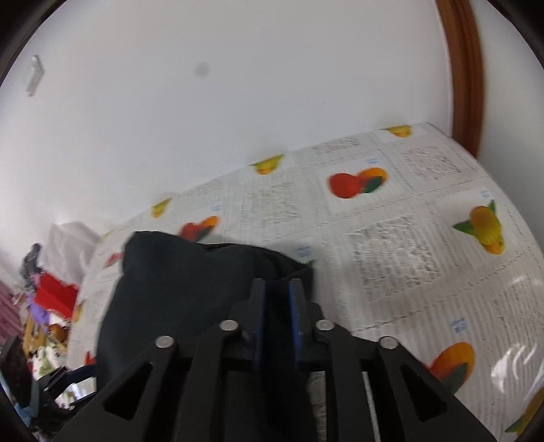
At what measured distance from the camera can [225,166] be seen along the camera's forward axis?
37.4 centimetres

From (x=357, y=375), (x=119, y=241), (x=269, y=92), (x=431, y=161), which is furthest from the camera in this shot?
(x=119, y=241)

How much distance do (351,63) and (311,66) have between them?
0.213 feet

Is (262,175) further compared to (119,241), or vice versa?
(119,241)

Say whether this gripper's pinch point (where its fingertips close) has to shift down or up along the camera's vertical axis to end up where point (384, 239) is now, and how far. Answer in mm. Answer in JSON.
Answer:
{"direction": "up", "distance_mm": 28}

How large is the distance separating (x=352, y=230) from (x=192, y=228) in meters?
0.23

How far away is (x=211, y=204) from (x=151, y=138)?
0.580ft

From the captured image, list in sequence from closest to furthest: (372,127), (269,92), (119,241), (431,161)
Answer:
(431,161)
(269,92)
(372,127)
(119,241)

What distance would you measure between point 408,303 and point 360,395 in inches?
5.37

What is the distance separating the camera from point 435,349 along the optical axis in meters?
0.11

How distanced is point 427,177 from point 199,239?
1.074 ft

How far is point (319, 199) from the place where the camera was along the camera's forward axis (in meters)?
0.26

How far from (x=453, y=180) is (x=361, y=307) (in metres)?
0.21

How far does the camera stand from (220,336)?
0.07 m

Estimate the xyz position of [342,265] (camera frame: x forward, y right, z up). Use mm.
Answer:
(194, 64, -33)

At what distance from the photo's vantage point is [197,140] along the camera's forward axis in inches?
13.03

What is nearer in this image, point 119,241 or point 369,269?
point 369,269

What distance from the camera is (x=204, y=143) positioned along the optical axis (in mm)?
336

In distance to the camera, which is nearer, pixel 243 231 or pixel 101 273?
pixel 243 231

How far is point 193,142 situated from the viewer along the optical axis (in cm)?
33.4

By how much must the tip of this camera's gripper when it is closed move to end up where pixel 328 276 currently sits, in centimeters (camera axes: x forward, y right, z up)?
(6.3, 4.9, -0.6)

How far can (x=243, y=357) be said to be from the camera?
0.07 m

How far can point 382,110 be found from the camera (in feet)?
0.96

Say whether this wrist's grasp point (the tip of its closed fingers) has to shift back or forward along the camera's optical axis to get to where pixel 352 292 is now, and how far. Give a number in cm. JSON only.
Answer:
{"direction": "forward", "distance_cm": 4.4}

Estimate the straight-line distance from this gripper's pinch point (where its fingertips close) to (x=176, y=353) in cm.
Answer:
7.7

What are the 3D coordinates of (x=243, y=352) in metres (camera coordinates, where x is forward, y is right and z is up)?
(0.068, -0.012, -0.045)

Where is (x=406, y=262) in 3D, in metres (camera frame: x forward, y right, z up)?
(0.169, 0.122, -0.029)
